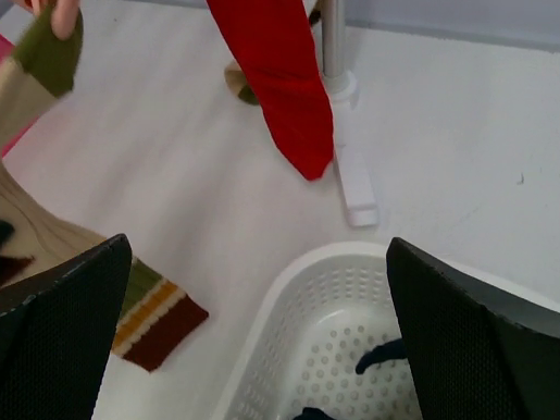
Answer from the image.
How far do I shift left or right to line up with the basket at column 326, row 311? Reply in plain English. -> Seen from the wrist camera, the basket at column 326, row 311 is offset from the fingertips by 2.3 in to the right.
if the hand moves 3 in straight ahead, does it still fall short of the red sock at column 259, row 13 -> yep
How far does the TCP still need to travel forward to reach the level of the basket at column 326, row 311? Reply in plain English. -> The basket at column 326, row 311 lies ahead of the gripper tips, along the gripper axis, by 3.3 in.
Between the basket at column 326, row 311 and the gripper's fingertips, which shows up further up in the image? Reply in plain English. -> The gripper's fingertips are further up in the image.
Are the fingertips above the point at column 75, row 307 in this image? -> Yep.
